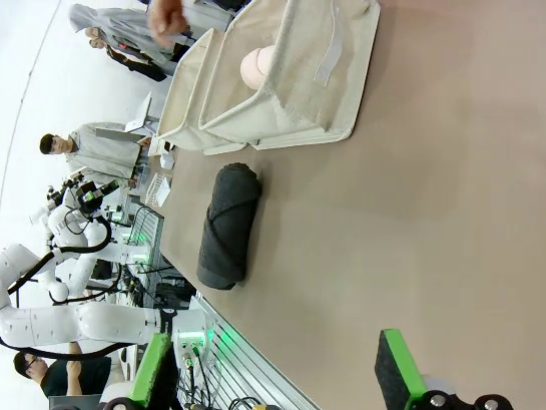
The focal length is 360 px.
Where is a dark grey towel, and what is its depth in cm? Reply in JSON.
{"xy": [237, 187], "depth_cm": 57.2}
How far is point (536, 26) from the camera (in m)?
0.225
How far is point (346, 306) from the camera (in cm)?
40.1
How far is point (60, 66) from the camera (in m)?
3.878
